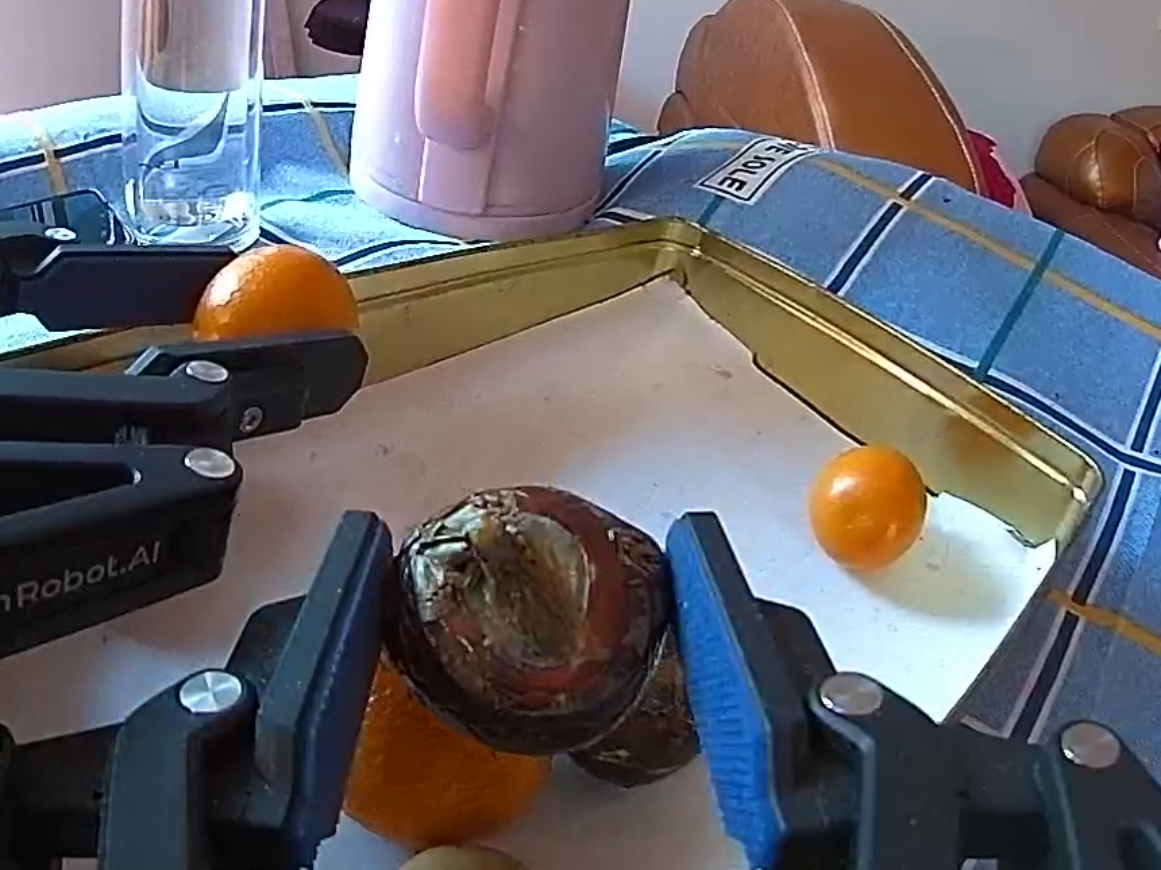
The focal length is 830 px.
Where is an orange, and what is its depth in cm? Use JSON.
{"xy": [427, 783], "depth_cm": 12.5}
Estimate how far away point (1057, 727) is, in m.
0.18
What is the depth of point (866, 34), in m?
1.25
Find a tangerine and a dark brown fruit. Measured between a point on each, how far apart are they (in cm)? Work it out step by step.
Tangerine: at (277, 289), depth ≈ 17.1 cm
Dark brown fruit: at (524, 606), depth ≈ 10.3 cm
Offset across the image ≈ 6.8 cm
Depth offset = 17.1 - 10.3 = 6.8 cm
Straight-line distance = sqrt(offset across the image^2 + depth offset^2) = sqrt(6.8^2 + 6.8^2) = 9.6 cm
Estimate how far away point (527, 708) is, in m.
0.10
